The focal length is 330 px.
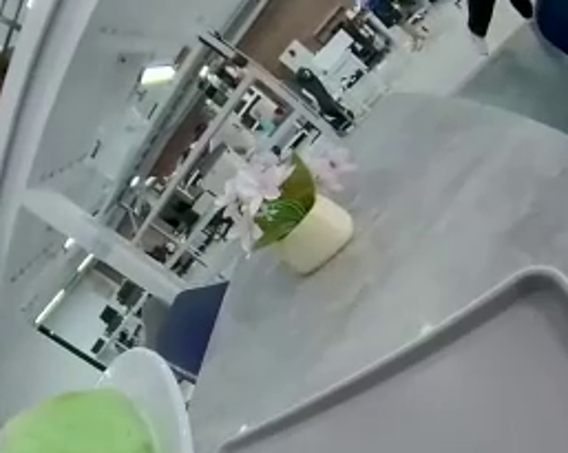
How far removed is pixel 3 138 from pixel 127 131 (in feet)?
3.95

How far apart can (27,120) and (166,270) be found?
79.35 inches

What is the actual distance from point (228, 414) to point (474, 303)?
1.223 ft

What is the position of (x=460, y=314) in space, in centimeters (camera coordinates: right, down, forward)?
(15.0, 6.5, 27.5)

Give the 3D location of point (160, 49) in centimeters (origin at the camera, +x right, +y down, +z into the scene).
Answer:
(-146.3, -241.3, 426.6)

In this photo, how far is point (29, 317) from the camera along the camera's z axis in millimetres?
4342

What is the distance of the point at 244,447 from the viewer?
34.3 centimetres

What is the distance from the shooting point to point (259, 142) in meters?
2.85

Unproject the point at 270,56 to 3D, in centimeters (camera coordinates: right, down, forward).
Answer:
(-10.5, -264.2, 536.4)

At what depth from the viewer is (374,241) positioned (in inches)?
19.81

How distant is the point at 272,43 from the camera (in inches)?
209.89

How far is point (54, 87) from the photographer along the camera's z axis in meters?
2.46

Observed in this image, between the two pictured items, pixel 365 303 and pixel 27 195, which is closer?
pixel 365 303

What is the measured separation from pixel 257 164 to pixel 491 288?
361 mm

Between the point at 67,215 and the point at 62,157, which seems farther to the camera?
the point at 62,157

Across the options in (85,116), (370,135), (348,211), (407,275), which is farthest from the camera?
(85,116)

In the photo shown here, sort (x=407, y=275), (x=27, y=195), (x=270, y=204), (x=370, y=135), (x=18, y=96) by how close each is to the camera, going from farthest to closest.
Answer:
(x=27, y=195)
(x=18, y=96)
(x=370, y=135)
(x=270, y=204)
(x=407, y=275)

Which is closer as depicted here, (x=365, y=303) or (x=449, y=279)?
(x=449, y=279)

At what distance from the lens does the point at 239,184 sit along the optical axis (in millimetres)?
548

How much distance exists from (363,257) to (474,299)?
0.684 feet

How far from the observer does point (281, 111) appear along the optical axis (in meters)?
2.97

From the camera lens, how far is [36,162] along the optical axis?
2.84m

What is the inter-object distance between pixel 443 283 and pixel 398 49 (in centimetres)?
555.1
